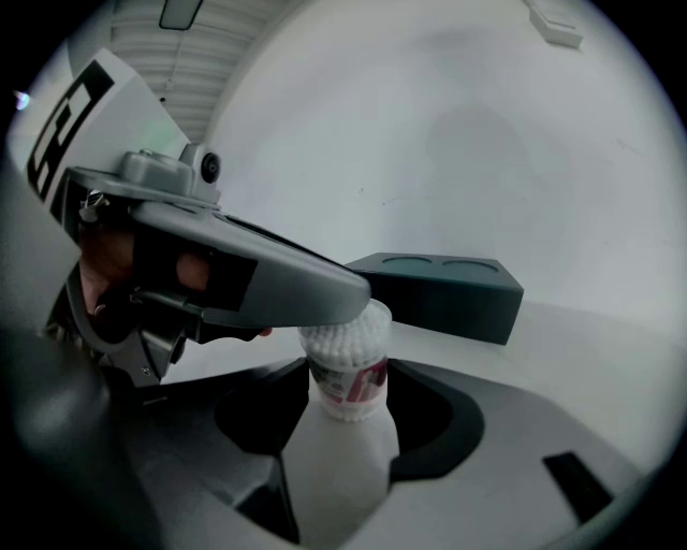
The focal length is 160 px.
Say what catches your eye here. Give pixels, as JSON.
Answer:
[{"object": "small clear cotton swab container", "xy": [348, 376]}]

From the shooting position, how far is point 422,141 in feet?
0.780

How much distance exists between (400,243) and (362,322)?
0.913 feet

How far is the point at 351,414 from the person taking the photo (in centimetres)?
10.6

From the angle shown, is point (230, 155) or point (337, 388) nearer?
point (337, 388)

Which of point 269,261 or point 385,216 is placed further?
point 385,216

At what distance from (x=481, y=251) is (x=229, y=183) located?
134.8 cm

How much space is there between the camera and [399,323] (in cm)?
21.0

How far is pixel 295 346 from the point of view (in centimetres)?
18.9

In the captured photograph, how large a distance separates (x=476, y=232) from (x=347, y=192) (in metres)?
0.293

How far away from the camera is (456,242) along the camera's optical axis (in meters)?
0.258

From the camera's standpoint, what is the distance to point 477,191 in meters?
0.212

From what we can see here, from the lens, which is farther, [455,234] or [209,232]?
[455,234]

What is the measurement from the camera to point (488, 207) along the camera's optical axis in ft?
0.681

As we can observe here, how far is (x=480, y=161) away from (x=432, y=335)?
11.51 inches

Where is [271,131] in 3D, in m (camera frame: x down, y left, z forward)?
(-0.575, 0.296, 0.485)

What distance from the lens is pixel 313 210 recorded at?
17.92 inches

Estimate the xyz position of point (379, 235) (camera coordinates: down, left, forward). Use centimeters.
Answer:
(-9.0, -7.6, 35.2)
